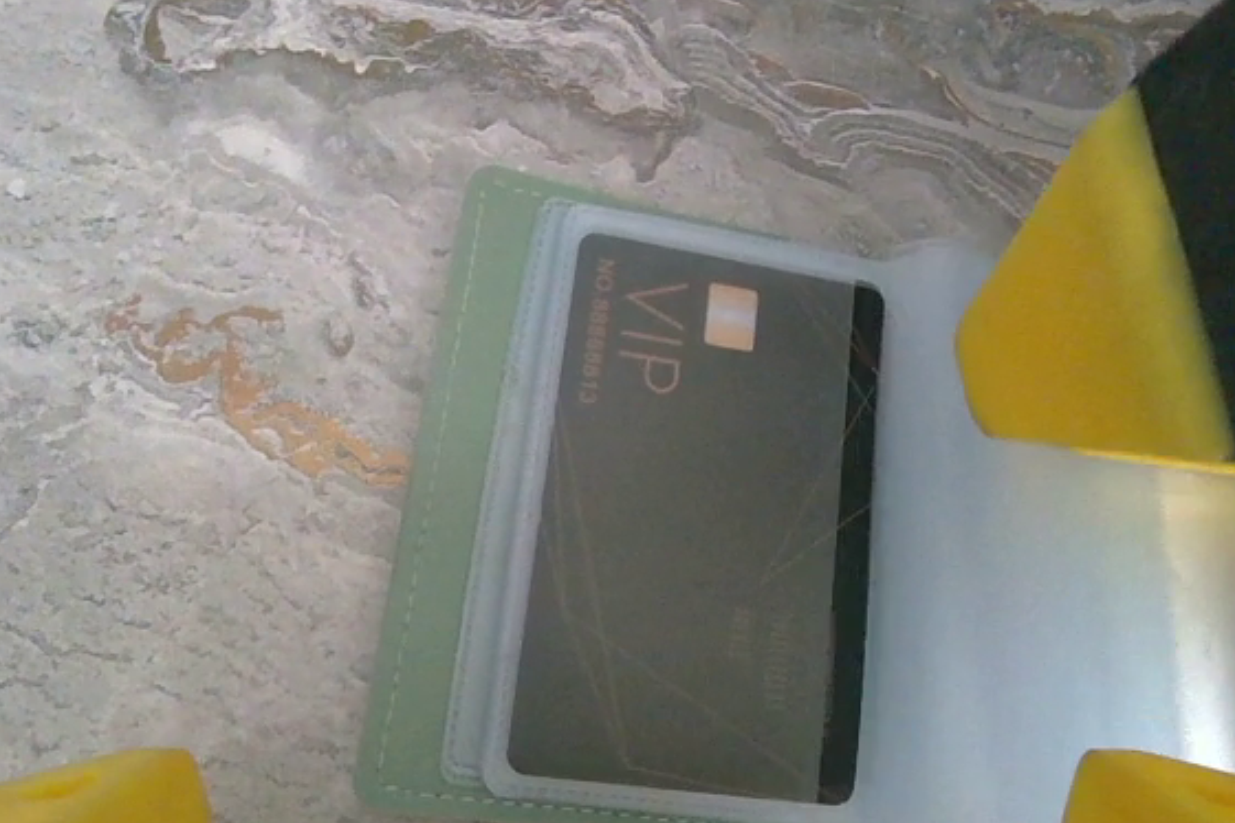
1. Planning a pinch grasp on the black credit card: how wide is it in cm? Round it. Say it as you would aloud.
Five centimetres.
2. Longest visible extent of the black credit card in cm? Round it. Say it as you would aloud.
Nine centimetres.
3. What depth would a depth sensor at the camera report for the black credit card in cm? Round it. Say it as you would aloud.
Thirteen centimetres.
